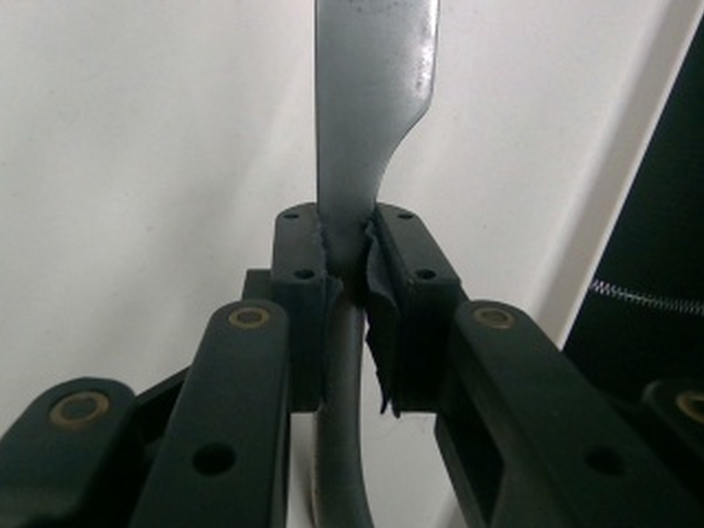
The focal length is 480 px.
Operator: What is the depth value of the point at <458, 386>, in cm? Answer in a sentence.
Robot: In camera coordinates, the point at <458, 386> has a depth of 7.7 cm.
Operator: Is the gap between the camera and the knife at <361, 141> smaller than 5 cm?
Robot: Nope
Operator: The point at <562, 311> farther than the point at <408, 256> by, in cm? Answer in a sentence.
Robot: The offset in depth of the point at <562, 311> relative to the point at <408, 256> is 8.5 cm.
